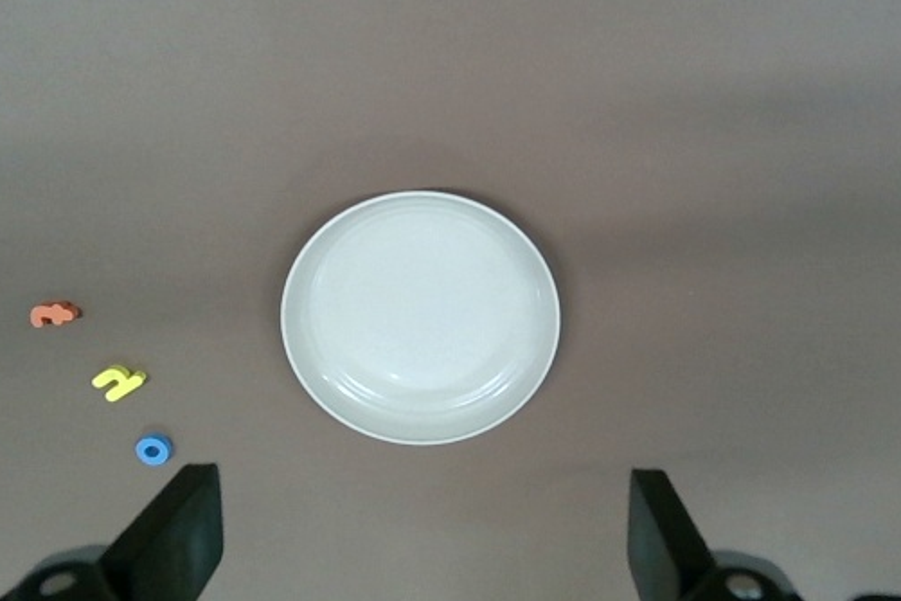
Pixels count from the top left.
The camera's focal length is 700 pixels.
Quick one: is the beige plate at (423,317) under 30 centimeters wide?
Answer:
yes
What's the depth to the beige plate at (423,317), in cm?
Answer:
51.4 centimeters
